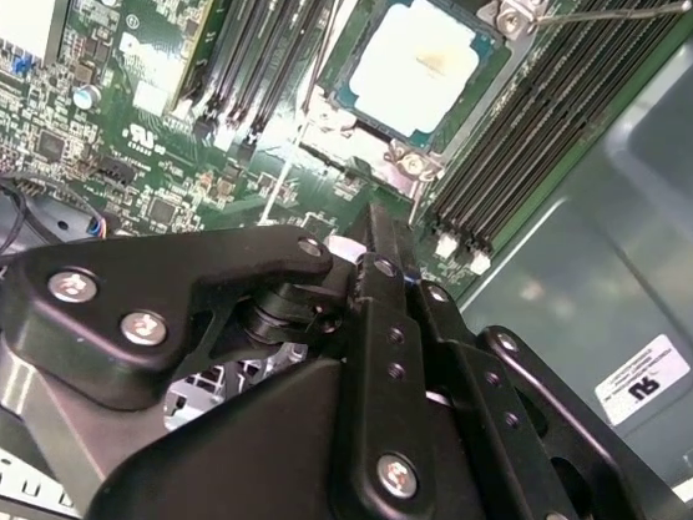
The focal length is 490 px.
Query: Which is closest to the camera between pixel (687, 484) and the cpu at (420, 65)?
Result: Pixel (687, 484)
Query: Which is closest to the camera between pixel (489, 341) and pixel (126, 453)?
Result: Pixel (126, 453)
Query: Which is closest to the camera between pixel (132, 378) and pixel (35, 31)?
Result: Pixel (132, 378)
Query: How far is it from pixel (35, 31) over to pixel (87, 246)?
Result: 17.6 cm
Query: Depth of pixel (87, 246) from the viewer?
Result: 7.7 cm
